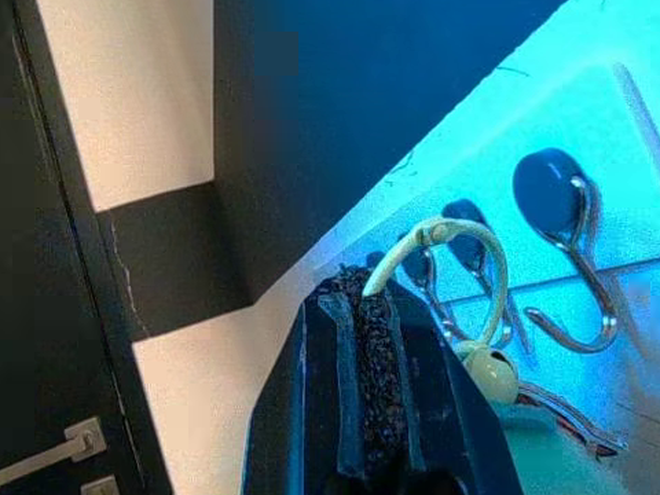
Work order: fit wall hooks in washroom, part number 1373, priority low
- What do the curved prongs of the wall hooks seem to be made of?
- Shiny metal
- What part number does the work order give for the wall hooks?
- Part number 1373
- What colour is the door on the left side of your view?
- The door is very dark, close to black.
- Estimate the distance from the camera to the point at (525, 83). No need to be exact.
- 12 centimeters
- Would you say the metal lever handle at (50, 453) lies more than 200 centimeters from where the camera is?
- No
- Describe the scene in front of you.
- Your dark gripper reaches in from the bottom, with a pale ring at its tip. Behind it on the right, several hooks with dark oval backs are mounted on a tiled wall lit in bright blue. On the left are a pale wall and a dark door with a lever handle, and the view is tilted.
